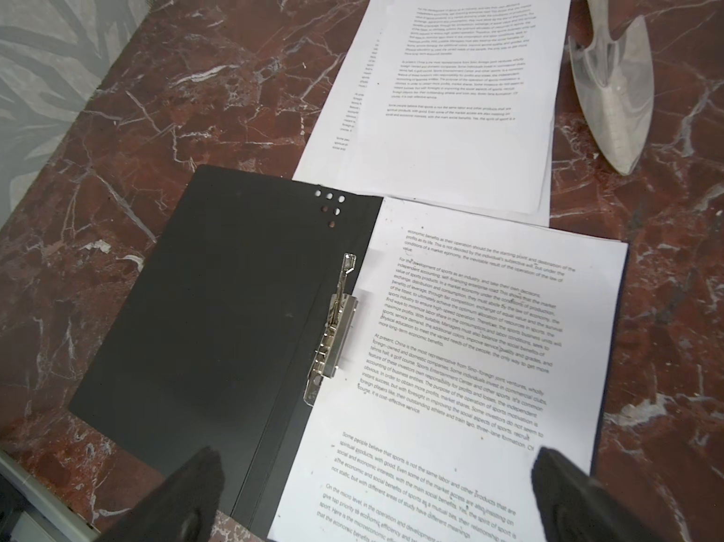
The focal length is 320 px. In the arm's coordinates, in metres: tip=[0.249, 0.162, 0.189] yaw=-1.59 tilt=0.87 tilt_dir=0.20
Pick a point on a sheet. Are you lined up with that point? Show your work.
Sheet: pixel (471, 349)
Where the gripper would land if it went straight down: (427, 434)
Error right in the picture ≈ 0.041 m
Error up in the picture ≈ 0.060 m
Picture right, in the arm's axes = (cos(yaw), sin(yaw)) = (cos(-1.59), sin(-1.59)) = (-0.019, -1.000)
Picture up, in the arm's axes = (-sin(yaw), cos(yaw)) = (1.000, -0.019)
Move = error right · picture right + error up · picture up = 0.041 · (-0.019, -1.000) + 0.060 · (1.000, -0.019) = (0.059, -0.042) m
Goal = tip + move = (0.249, 0.162) + (0.059, -0.042) = (0.308, 0.120) m
Length of the move = √(0.059² + (-0.042)²) = 0.072 m
Lined up (within 0.02 m)? 0.072 ≥ 0.02, so no
